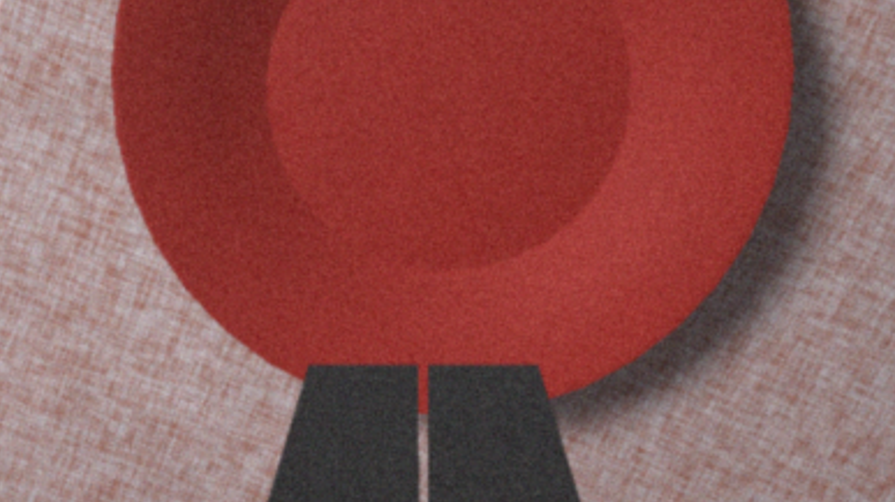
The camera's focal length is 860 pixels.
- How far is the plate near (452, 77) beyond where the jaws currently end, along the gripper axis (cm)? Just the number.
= 21
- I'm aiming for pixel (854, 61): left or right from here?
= right
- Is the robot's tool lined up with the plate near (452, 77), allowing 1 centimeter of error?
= No
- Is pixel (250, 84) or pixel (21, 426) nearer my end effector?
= pixel (250, 84)
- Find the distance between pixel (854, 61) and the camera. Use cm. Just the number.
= 30
